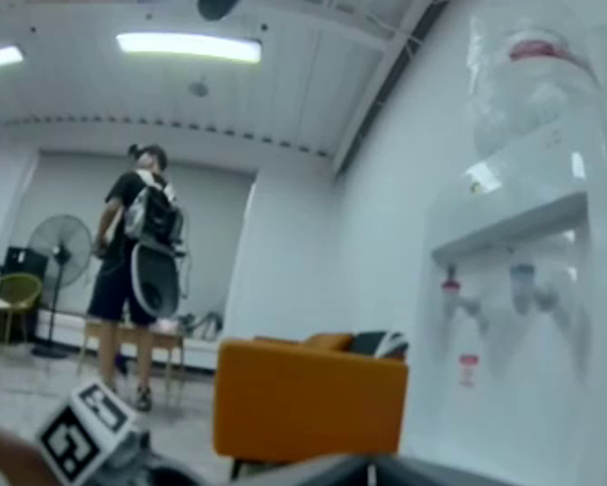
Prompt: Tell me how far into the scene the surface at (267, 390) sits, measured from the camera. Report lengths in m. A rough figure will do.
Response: 0.8 metres

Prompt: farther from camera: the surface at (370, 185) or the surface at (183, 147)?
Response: the surface at (183, 147)

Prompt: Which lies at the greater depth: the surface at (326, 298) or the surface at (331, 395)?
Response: the surface at (326, 298)

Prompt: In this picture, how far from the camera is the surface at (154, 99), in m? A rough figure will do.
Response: 3.2 metres

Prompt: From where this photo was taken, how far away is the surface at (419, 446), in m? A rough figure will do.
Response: 0.3 metres

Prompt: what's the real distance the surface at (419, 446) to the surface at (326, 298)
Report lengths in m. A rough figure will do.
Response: 2.9 metres

